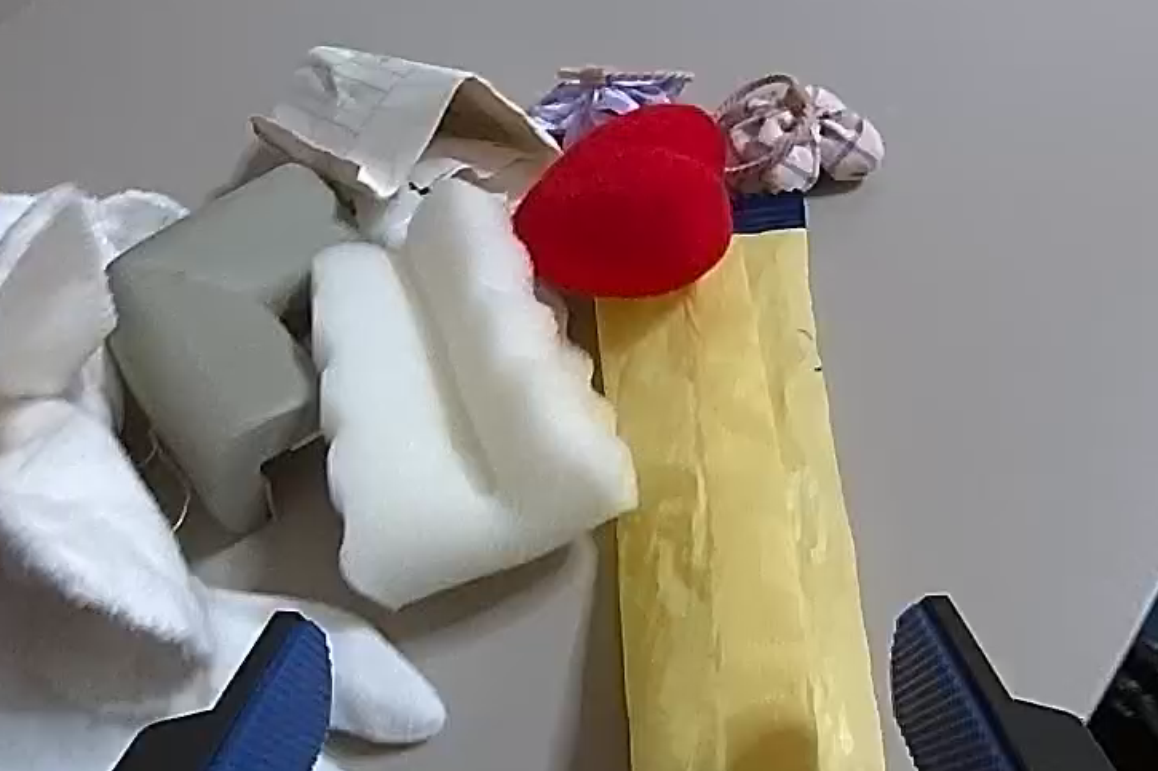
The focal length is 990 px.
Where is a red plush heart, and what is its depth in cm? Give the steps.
Location: (631, 203)
Endpoints: (513, 213), (728, 194)
Size in the image = √((728 − 513)² + (213 − 194)²) = 216 px
True size ≈ 4.4 cm
Depth = focal length × true size ÷ size in the image = 990 × 4.4 ÷ 216 = 20.2 cm
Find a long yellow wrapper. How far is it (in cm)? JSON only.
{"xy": [735, 578], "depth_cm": 15.0}
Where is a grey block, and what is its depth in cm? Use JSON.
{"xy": [216, 339], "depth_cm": 18.2}
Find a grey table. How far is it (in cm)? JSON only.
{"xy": [1086, 195], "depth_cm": 21.3}
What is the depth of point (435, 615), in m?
0.173
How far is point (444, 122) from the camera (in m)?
0.226
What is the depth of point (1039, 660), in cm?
15.0
